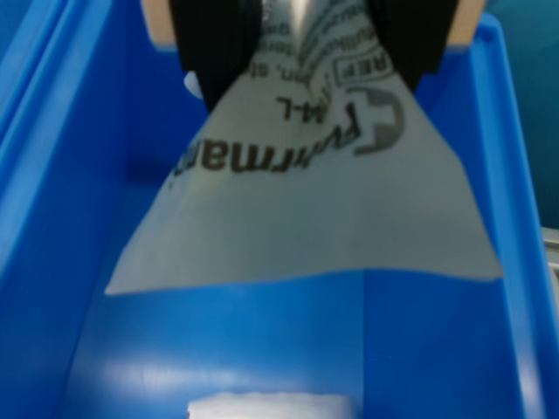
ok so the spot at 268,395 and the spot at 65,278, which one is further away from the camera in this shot spot at 268,395
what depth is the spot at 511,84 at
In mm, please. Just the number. 180
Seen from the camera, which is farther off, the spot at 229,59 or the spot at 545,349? spot at 545,349
